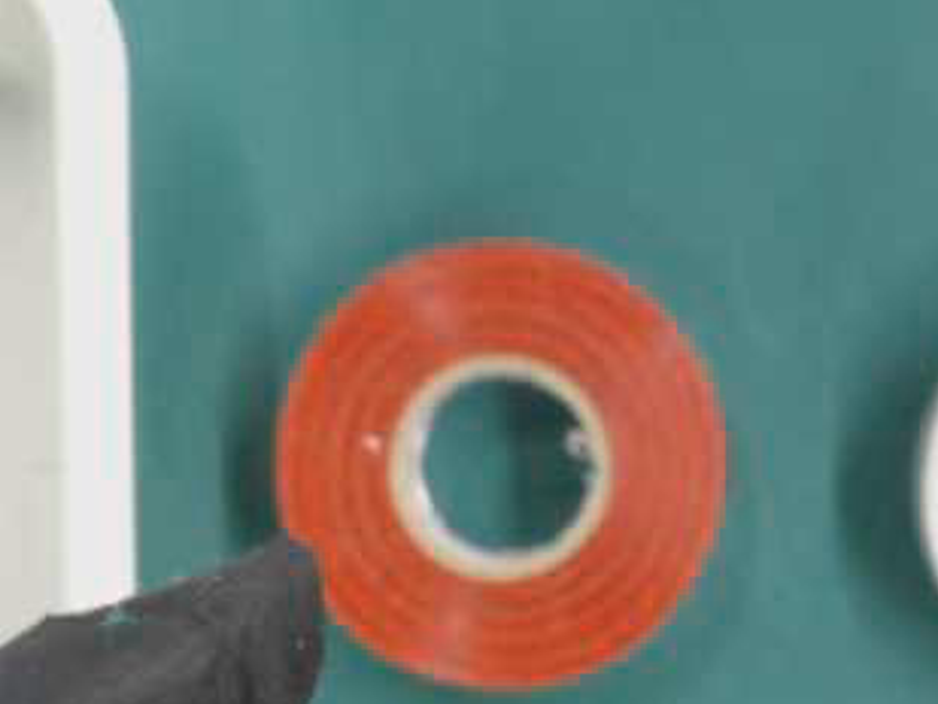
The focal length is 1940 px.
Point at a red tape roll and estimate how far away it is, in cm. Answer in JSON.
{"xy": [450, 317], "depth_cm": 31.7}
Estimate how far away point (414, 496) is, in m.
0.322
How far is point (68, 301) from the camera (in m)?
0.294
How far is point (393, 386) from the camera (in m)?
0.318
